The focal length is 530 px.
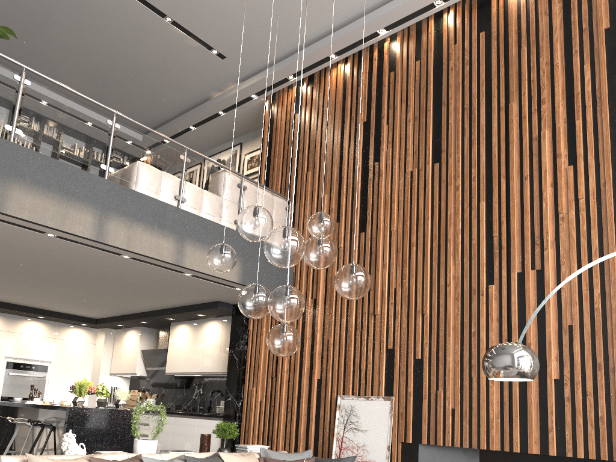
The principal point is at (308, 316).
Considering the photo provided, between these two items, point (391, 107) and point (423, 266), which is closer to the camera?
point (423, 266)

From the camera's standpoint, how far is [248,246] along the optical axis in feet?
20.2

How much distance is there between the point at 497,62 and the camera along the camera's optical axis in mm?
5366

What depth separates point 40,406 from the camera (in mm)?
6501

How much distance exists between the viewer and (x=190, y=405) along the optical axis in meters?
8.43

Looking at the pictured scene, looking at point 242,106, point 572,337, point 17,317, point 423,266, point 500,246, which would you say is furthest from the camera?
point 17,317

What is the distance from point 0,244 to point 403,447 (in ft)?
14.4

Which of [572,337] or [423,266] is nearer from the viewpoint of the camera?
[572,337]

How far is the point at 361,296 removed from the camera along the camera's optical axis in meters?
3.37

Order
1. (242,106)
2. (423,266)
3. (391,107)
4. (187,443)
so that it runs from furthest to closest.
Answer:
(242,106) > (187,443) > (391,107) > (423,266)

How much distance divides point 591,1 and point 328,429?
4.92 m

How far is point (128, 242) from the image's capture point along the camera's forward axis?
16.3 feet

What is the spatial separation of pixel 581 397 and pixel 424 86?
12.2ft

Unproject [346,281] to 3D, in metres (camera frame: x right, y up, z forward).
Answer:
(0.24, 0.22, 3.30)

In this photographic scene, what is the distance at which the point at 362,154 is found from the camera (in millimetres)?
6345

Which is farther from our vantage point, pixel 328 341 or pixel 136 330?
pixel 136 330

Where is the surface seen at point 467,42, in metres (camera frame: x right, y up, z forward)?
(1.70, 2.93, 5.63)

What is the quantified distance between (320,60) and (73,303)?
4914mm

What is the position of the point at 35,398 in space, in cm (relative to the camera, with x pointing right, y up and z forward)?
(-353, -106, 681)

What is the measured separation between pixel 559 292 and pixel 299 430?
320cm

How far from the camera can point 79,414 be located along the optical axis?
20.0 ft

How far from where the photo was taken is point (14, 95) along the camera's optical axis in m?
4.37

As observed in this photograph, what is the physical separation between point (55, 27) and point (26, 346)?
4.82 meters
